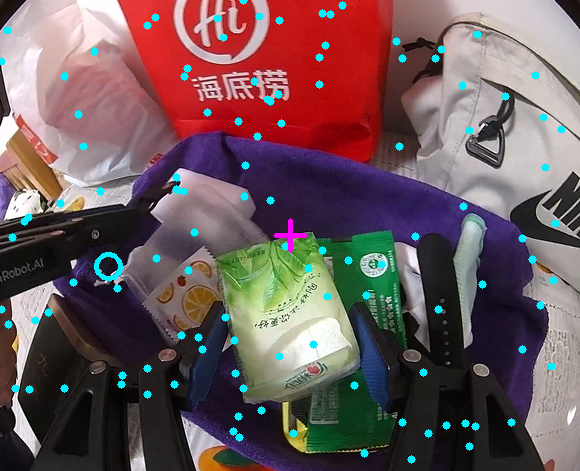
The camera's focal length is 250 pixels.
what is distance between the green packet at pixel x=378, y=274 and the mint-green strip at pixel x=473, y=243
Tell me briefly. About 62 mm apart.
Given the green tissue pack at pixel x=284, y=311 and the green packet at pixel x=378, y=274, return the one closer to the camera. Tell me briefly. Going with the green tissue pack.
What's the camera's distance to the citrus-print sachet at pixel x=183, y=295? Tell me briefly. Somewhere near 156 mm.
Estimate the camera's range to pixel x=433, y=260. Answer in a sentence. The depth is 121 mm.
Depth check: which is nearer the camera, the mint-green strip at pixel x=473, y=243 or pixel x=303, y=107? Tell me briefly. The mint-green strip at pixel x=473, y=243, I think.
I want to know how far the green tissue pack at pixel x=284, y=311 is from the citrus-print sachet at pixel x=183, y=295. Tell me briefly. Approximately 88 mm.
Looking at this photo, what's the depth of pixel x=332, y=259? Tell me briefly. 143 mm or so.
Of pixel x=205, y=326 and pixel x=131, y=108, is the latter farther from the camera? yes
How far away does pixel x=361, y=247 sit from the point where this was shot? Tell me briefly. About 144 mm from the camera.
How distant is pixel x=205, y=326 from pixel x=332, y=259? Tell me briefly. Best guess: 81 mm.
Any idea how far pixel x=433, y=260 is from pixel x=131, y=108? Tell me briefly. Just about 327 mm.
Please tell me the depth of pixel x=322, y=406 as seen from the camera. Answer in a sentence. Pixel x=322, y=406 sits about 98 mm away.
